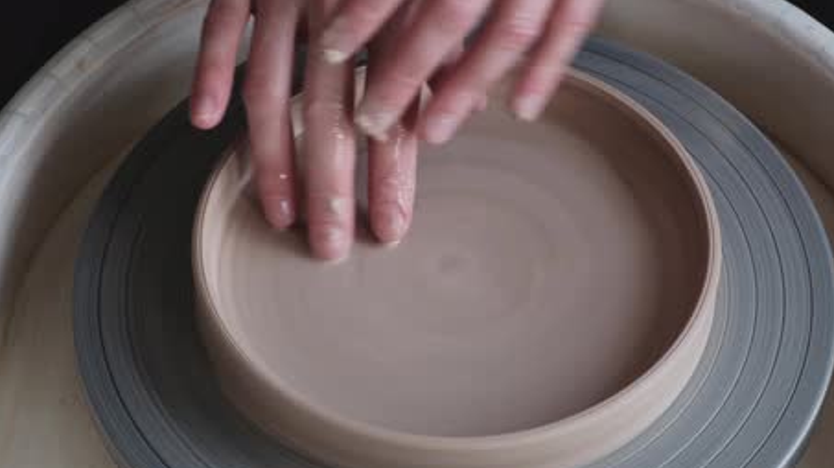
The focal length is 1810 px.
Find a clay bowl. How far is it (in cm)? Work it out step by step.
Pixel: (474, 304)
Endpoints: (220, 374), (717, 234)
Apparent span = sqrt((717 - 220)**2 + (374 - 234)**2) = 516 px
True span ~ 20.0 cm
Distance from the camera = focal length * true span / apparent span = 1810 * 20.0 / 516 = 70.2 cm
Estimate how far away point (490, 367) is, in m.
0.686
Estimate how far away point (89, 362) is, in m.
0.689
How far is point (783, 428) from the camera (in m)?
0.675
